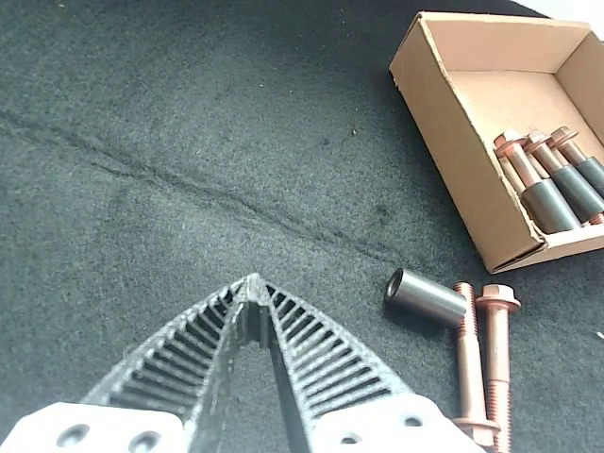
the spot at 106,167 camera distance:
0.193 m
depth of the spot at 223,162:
0.212 m
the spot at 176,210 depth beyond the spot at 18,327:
0.038 m
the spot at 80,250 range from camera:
0.174 m
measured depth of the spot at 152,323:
0.168 m
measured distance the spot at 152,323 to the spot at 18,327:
0.046 m
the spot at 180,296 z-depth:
0.176 m
